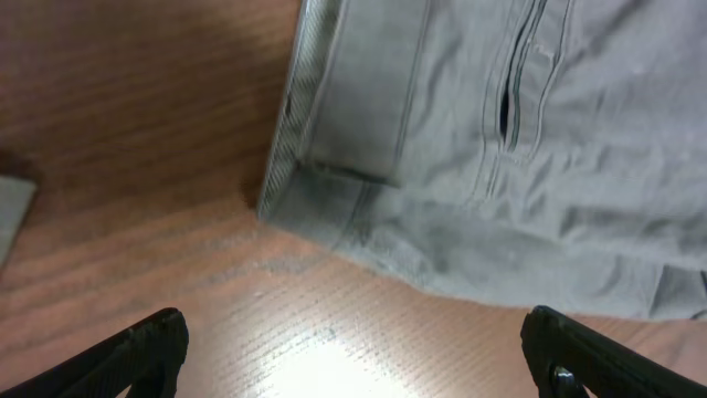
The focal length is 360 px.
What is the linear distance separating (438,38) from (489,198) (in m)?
0.10

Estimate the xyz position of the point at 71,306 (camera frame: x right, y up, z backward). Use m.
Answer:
(-0.121, -0.045, -0.150)

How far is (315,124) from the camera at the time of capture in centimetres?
18.5

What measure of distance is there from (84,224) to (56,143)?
36 millimetres

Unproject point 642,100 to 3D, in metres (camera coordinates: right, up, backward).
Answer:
(0.205, 0.072, -0.255)

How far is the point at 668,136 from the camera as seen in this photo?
0.852ft

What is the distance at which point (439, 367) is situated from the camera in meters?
0.20

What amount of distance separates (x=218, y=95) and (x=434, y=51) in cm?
12.3

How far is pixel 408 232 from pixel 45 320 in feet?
0.55

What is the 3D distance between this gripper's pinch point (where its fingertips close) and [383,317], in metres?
0.10

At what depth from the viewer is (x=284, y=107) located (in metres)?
0.18

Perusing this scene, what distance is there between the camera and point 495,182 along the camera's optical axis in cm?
21.6

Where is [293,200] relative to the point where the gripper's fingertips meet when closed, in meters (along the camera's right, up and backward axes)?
(-0.031, 0.033, -0.084)

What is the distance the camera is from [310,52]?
18.6 centimetres

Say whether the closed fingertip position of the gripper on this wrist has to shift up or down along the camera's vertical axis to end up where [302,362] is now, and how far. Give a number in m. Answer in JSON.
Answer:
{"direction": "down", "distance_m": 0.047}

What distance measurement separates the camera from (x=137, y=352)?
3.04 inches

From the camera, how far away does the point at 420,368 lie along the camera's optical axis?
0.644 feet

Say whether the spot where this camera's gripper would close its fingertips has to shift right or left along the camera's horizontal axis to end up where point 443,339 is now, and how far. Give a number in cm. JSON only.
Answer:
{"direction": "right", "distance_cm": 5.0}

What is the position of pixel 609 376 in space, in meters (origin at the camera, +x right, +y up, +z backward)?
(0.045, -0.031, -0.063)

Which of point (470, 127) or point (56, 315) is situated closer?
point (56, 315)

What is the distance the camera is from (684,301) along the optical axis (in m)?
0.26

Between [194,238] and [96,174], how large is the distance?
49 mm

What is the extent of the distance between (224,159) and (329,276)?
7.7 centimetres

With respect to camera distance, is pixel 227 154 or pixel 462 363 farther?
pixel 462 363

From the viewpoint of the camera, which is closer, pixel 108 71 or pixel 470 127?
pixel 108 71
